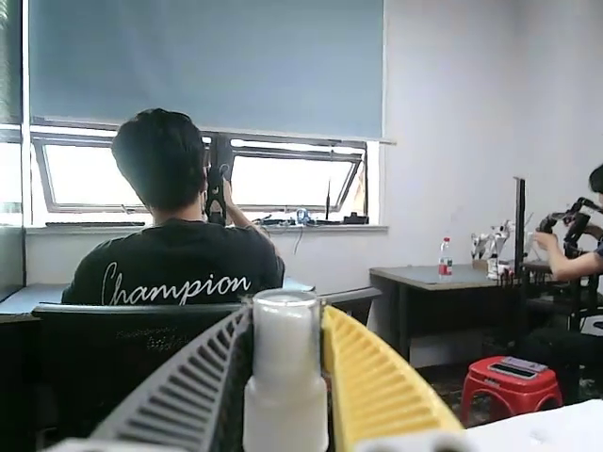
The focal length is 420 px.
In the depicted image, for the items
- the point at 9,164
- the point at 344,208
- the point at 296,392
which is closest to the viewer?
the point at 296,392

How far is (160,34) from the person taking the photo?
6.456 feet

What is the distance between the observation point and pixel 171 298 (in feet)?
2.65

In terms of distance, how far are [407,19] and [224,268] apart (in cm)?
221.7

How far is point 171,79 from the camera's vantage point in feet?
6.57

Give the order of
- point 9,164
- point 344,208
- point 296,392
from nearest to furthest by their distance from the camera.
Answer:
1. point 296,392
2. point 9,164
3. point 344,208

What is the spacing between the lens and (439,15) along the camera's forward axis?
255.1 cm

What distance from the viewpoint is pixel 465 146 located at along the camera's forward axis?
262.8 cm

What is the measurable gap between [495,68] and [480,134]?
0.43 metres

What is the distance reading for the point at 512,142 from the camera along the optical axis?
272.4cm

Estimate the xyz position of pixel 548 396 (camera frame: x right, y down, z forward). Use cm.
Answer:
(91.1, 62.7, 157.7)

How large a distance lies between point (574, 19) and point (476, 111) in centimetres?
83.0

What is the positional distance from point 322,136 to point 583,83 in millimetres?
1701

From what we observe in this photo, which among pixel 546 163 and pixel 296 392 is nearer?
pixel 296 392

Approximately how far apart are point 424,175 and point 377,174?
31.6 cm

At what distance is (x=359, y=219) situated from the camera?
247.0 centimetres

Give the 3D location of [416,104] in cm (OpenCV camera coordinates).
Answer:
(67.4, -72.5, 251.7)

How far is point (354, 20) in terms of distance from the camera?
227.9cm

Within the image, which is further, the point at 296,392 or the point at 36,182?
the point at 36,182

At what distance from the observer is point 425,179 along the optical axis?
2.55 metres

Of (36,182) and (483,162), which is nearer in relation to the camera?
(36,182)

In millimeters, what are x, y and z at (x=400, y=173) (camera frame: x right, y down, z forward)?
(577, -317, 2498)

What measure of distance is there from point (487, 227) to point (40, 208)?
2465 millimetres
